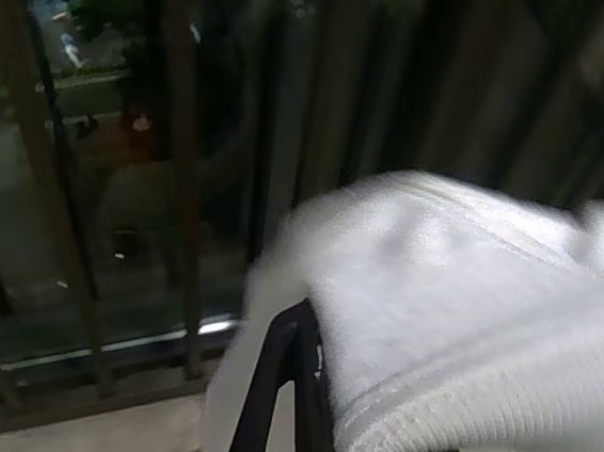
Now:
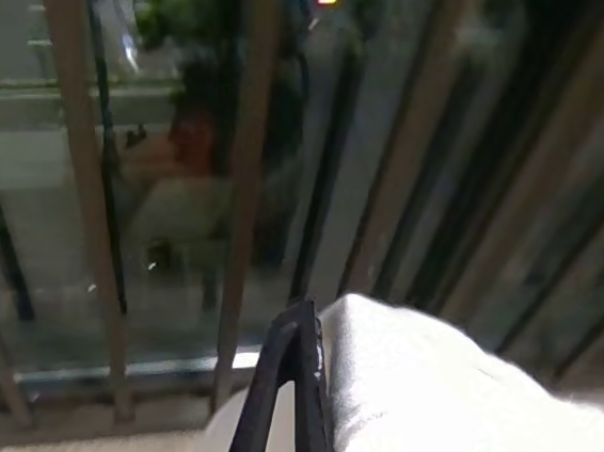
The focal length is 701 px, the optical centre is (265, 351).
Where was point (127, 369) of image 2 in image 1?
[104, 349]
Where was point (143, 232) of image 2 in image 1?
[105, 221]
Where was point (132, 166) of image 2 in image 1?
[86, 158]
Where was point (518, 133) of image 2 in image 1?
[431, 85]
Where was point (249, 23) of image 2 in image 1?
[171, 15]
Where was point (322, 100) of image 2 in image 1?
[249, 76]
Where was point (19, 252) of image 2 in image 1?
out of view
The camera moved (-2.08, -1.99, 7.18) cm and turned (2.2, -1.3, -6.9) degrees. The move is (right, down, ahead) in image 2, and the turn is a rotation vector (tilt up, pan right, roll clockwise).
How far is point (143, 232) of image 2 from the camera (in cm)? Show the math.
Same point in image 1: (105, 221)
Lens distortion: small
With the camera's turn undone = (105, 221) rotated by (-2.2, 1.3, 6.9) degrees = (138, 232)
Disparity in x = 138 - 143 = -5 px, too small to triangulate
Depth by eye: about 71.9 cm
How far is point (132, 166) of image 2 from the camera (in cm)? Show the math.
Same point in image 1: (86, 158)
Lens distortion: small
With the camera's turn undone = (86, 158) rotated by (-2.2, 1.3, 6.9) degrees = (127, 169)
Disparity in x = 127 - 132 = -5 px, too small to triangulate
Depth by eye: about 64.3 cm
